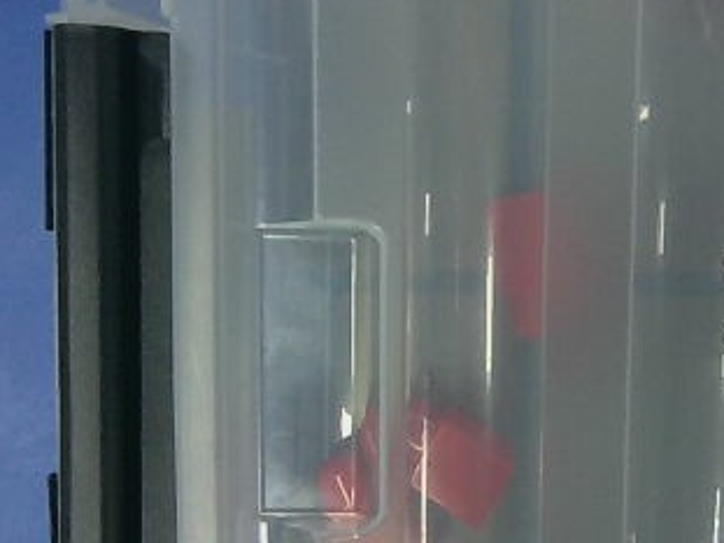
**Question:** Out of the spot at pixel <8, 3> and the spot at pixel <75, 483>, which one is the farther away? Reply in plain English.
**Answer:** Of the spot at pixel <8, 3> and the spot at pixel <75, 483>, the one with the larger depth is the spot at pixel <8, 3>.

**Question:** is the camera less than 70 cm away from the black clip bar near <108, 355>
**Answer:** yes

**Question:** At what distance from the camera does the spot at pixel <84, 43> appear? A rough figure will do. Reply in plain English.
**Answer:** The distance between the lens and the spot at pixel <84, 43> is 28 cm.

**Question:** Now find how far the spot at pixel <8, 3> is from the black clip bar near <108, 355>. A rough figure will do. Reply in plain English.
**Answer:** The Euclidean distance from the black clip bar near <108, 355> to the spot at pixel <8, 3> measures 23 cm.

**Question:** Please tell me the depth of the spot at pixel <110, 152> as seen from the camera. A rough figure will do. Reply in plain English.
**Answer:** The camera's distance to the spot at pixel <110, 152> comes out to 29 cm.

